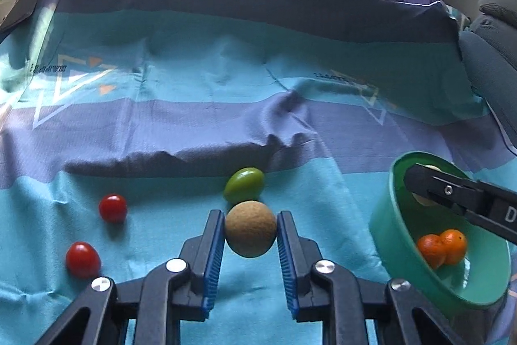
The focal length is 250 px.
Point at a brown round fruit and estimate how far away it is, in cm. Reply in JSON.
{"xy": [249, 221], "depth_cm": 11.1}
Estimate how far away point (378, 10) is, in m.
0.501
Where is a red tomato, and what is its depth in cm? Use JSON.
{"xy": [83, 260], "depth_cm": 15.6}
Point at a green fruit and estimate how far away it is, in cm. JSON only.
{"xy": [244, 185], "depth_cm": 24.6}
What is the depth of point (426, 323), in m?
0.046
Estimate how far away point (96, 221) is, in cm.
20.4
